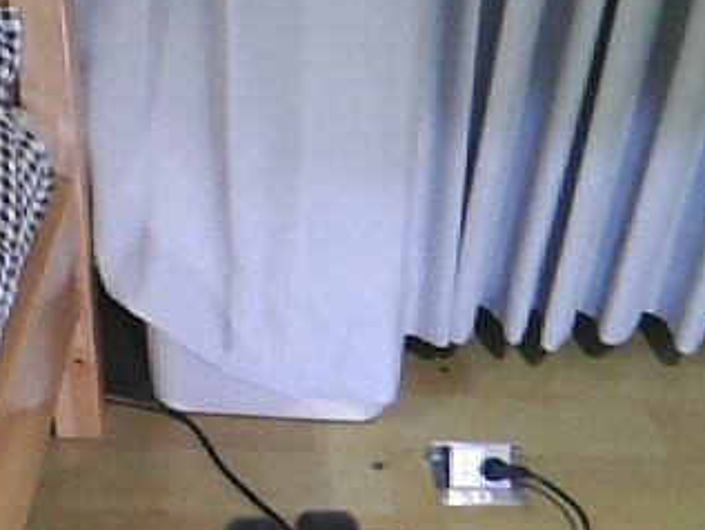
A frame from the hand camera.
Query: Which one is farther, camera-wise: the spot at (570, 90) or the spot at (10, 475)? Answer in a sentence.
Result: Of the spot at (570, 90) and the spot at (10, 475), the more distant from the viewpoint is the spot at (570, 90).
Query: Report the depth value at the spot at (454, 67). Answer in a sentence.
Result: From the lens, the spot at (454, 67) is about 1.45 m away.
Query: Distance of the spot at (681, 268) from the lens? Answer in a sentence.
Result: In camera coordinates, the spot at (681, 268) has a depth of 1.70 m.
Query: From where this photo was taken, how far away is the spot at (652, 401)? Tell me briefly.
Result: The depth of the spot at (652, 401) is 1.67 m.
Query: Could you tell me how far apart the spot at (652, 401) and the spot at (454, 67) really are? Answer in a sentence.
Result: The spot at (652, 401) and the spot at (454, 67) are 0.60 m apart.
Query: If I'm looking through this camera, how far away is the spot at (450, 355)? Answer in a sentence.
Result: The spot at (450, 355) appears at a camera distance of 1.73 m.
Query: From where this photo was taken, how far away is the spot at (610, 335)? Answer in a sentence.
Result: From the viewpoint of this photo, the spot at (610, 335) is 1.71 m away.
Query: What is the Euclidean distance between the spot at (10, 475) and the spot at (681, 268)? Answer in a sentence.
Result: distance from the spot at (10, 475) to the spot at (681, 268) is roughly 1.10 m
